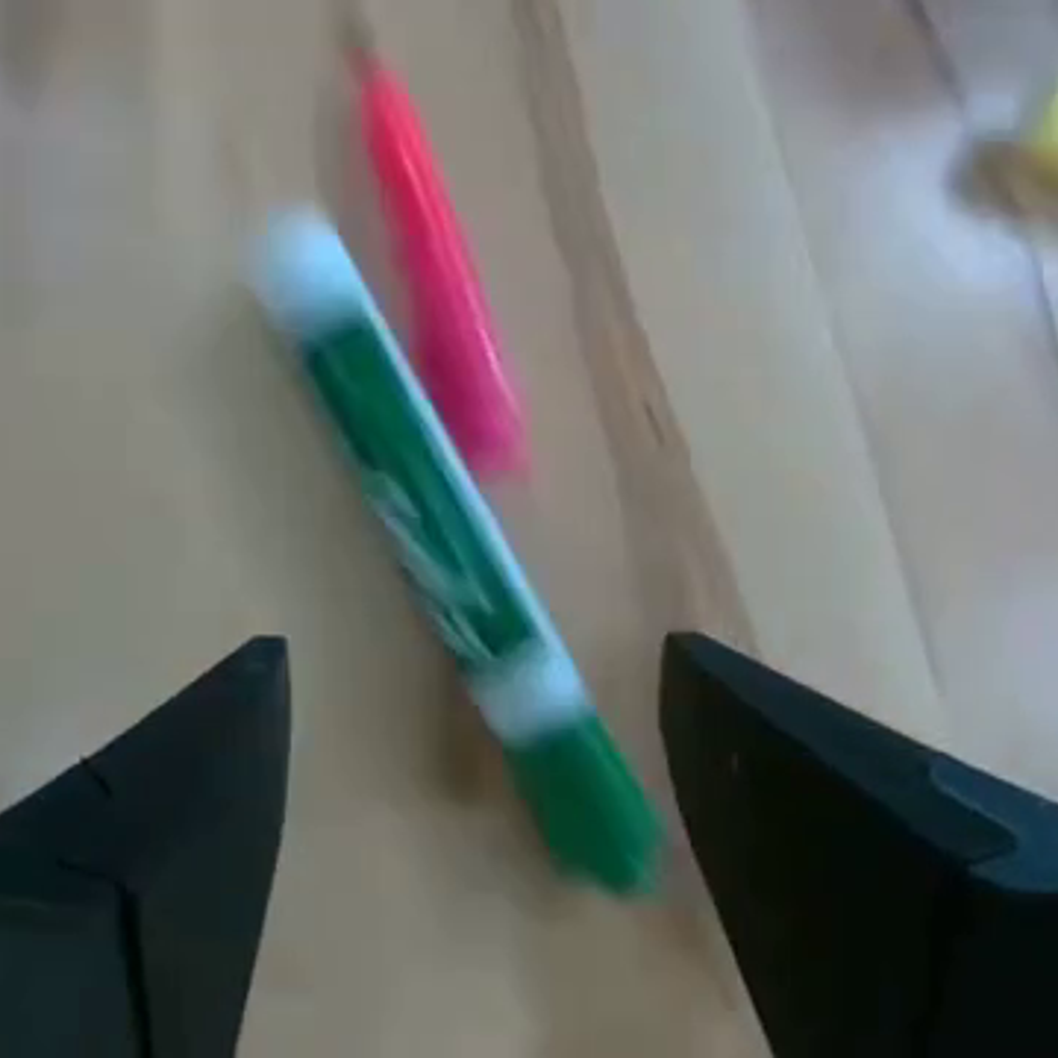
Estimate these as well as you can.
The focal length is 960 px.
To grasp the white-tipped green marker, the gripper must open about 17mm.
At its longest, the white-tipped green marker measures roughly 135mm.
Along the camera's viewing axis, the white-tipped green marker is 153mm out.
